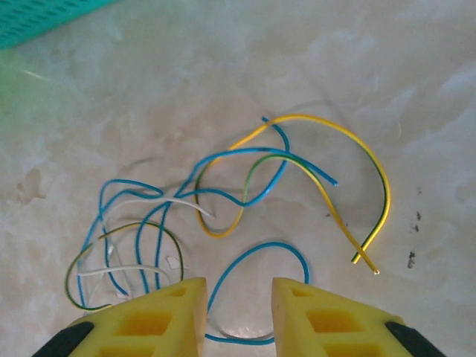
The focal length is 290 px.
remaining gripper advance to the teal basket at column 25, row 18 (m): 0.149
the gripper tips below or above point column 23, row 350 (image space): above
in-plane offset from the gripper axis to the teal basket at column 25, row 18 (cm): left by 13.9, up by 8.6
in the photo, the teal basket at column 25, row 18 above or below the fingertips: above
